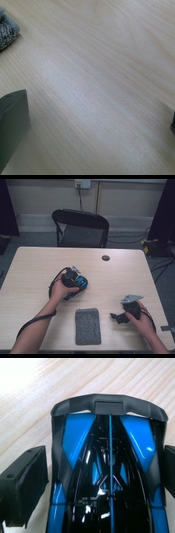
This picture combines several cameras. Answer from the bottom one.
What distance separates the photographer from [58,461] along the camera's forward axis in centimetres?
7.8

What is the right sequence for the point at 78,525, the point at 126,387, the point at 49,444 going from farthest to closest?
the point at 126,387
the point at 49,444
the point at 78,525

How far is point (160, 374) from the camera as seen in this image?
6.03 inches

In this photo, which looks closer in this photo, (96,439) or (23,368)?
(96,439)

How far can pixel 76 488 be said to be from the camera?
7.4 centimetres

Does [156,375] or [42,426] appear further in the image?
[156,375]

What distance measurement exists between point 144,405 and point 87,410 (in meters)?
0.031

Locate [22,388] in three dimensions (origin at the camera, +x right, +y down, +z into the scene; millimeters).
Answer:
(-56, -50, 141)

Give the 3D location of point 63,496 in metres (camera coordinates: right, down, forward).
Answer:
(-0.011, 0.023, 0.074)

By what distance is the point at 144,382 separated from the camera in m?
0.148

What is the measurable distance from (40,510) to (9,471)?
0.048m

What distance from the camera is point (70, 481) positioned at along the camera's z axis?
75 millimetres

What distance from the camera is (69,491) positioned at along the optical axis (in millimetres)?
74

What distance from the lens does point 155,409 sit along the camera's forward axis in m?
0.085

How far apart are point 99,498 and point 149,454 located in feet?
0.103

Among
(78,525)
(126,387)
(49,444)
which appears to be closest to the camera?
(78,525)

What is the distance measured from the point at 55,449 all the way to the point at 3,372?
0.370 feet

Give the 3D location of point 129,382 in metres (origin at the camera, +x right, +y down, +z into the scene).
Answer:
(0.038, -0.057, 0.147)

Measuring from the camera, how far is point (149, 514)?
0.072m

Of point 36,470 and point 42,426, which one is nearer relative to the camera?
point 36,470

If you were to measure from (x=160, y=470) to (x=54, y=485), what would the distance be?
5.2 centimetres

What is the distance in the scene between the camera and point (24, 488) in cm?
6.7

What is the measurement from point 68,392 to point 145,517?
113mm
